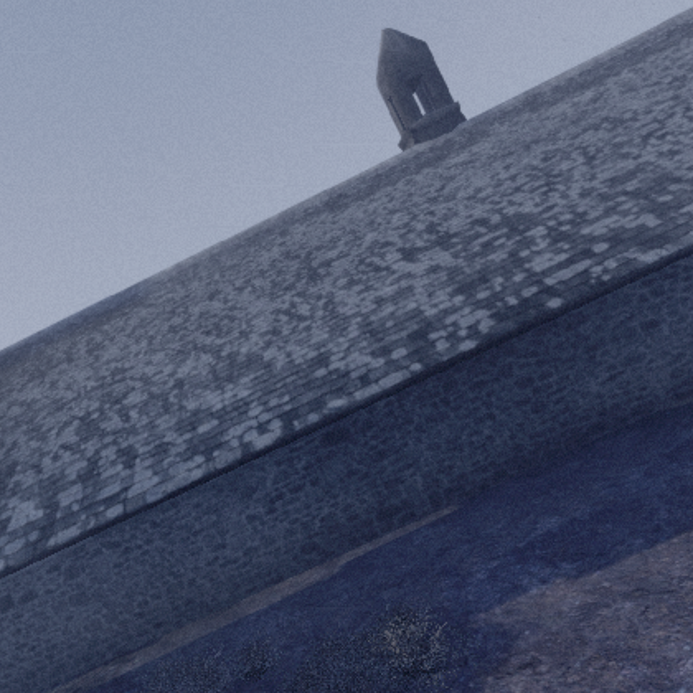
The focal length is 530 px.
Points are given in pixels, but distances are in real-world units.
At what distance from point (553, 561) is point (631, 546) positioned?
998 mm

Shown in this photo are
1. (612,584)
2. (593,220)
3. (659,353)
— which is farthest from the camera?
(593,220)

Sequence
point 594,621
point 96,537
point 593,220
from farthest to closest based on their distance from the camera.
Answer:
1. point 593,220
2. point 96,537
3. point 594,621

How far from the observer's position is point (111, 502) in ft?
36.5

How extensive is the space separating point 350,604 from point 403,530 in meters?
2.66

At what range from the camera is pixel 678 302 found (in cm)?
1221

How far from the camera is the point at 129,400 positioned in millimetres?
13404

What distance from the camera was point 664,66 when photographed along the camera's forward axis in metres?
17.8

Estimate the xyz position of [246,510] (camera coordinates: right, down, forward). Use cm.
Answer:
(-223, 365, 1124)

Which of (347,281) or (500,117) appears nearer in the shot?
(347,281)

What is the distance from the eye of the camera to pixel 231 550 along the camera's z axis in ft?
36.7

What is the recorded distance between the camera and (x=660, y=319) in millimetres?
12169

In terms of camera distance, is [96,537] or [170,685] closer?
[170,685]

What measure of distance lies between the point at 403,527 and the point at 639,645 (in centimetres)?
616

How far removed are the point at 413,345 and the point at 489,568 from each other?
5.19m

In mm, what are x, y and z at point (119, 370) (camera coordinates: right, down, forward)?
(-6529, 705, 14401)

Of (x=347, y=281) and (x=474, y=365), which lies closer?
(x=474, y=365)

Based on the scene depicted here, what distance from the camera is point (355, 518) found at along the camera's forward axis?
450 inches

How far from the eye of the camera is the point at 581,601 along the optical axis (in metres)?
6.71

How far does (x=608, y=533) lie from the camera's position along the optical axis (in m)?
8.02

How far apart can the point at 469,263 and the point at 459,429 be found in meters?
4.30

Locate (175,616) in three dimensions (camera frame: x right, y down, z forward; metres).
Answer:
(-3.82, 6.05, 11.00)

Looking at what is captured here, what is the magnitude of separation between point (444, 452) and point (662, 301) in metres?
5.54
